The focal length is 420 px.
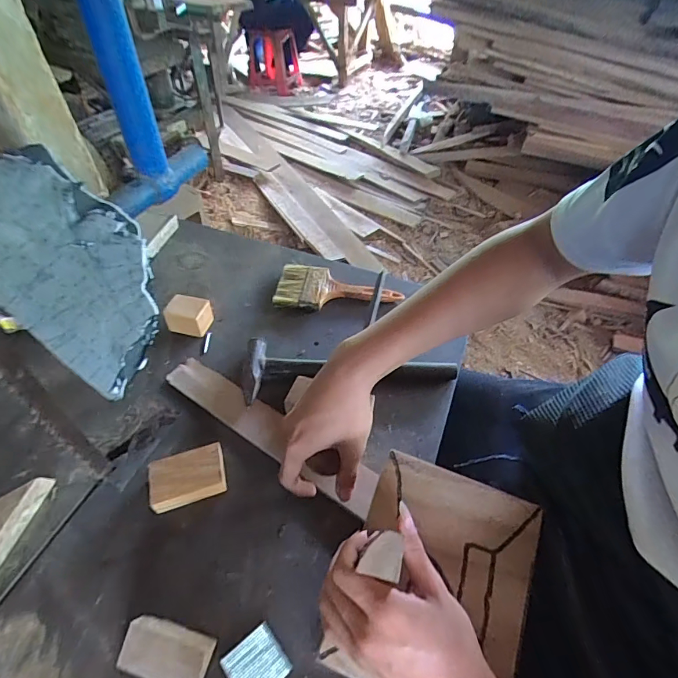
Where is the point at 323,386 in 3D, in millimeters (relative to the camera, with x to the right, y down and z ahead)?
(-15, 44, 393)

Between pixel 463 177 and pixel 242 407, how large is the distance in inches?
87.29

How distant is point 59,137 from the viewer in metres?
1.092

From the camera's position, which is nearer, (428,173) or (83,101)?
(83,101)

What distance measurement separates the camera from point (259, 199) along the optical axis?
2.247 m

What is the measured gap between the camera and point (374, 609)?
0.963 ft

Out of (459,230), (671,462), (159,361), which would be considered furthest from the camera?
(459,230)

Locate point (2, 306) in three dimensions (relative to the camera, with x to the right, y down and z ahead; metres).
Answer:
(-0.213, -0.020, 0.266)

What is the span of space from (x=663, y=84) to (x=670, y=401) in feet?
7.498

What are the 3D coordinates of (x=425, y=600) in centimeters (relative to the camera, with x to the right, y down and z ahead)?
(6.4, 19.3, 31.1)

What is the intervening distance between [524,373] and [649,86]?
4.704 feet

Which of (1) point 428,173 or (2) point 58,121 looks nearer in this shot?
(2) point 58,121

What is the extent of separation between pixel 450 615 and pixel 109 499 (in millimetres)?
341

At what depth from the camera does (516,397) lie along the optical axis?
53.9 cm

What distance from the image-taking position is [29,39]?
94.5 cm

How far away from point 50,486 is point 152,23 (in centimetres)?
161.1

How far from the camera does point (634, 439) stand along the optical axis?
311mm

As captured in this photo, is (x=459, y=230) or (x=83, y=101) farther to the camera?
(x=459, y=230)

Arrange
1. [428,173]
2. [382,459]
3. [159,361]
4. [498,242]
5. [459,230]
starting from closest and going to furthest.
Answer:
[498,242] → [382,459] → [159,361] → [459,230] → [428,173]

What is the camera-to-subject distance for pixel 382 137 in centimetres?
267.1

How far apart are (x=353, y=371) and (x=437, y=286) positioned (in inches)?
4.61

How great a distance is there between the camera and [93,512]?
421 millimetres

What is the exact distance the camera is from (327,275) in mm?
659
